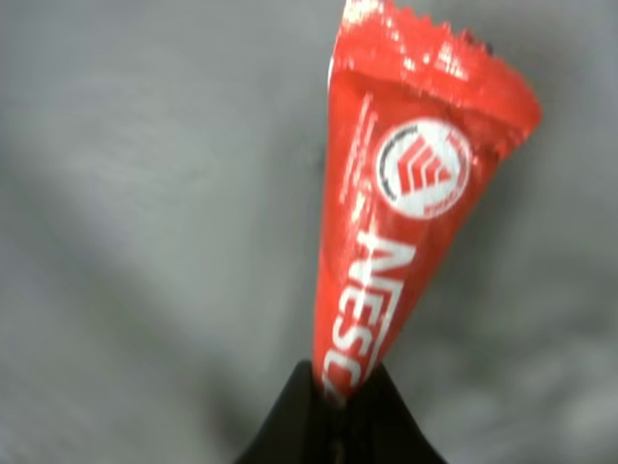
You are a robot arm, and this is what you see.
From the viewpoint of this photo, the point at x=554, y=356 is 4 in away.
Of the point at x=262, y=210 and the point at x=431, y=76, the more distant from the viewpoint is the point at x=262, y=210.
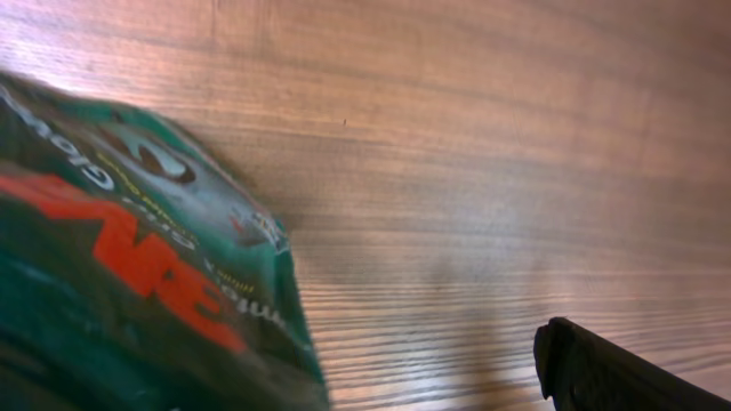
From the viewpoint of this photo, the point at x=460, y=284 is 14 in away.
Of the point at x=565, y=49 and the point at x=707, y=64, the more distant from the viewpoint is the point at x=707, y=64.
